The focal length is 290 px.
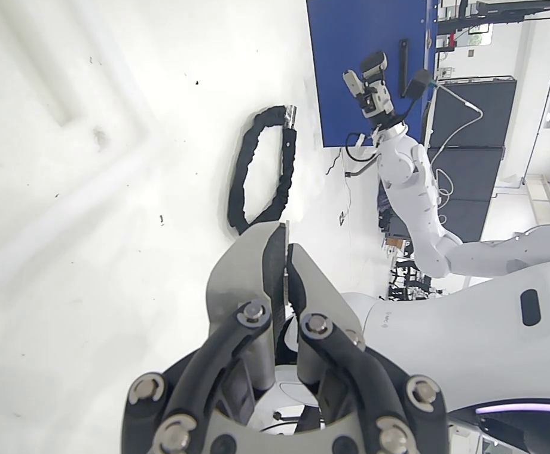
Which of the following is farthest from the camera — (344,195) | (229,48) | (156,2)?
(344,195)

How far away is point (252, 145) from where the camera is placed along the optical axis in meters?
0.435

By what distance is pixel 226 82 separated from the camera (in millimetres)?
402

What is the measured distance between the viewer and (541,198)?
5.492m

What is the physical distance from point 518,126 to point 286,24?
6.663 m

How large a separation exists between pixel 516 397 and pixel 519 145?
6.879 m

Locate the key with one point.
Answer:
(287, 244)

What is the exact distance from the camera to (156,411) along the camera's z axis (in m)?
0.067

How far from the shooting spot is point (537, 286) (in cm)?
38.4

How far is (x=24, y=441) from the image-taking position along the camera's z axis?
8.19 inches

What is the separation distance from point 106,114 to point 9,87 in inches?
2.89

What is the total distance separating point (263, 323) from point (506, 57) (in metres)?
6.782

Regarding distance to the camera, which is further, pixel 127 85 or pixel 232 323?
pixel 127 85

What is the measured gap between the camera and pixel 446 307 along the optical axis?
486 mm

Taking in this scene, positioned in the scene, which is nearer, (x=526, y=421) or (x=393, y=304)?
(x=526, y=421)

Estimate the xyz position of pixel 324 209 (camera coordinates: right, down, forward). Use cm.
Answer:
(44.6, -16.1, 259.2)

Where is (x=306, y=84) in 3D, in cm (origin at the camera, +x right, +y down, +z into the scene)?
(6.9, -30.4, 62.4)

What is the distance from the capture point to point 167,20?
311 mm
